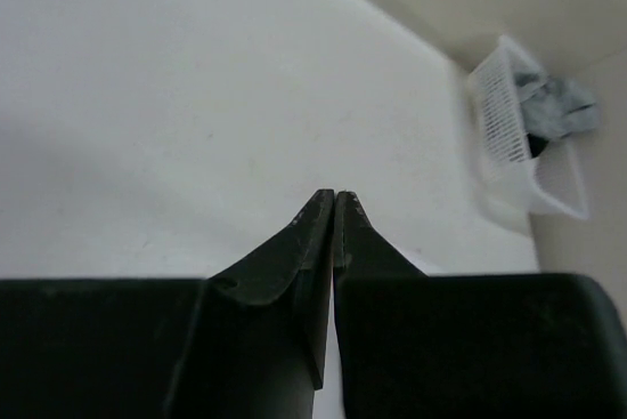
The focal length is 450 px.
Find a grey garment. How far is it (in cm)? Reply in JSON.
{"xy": [560, 110], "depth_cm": 91.0}
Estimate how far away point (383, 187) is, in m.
0.625
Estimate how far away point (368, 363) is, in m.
0.030
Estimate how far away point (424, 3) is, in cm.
81.9
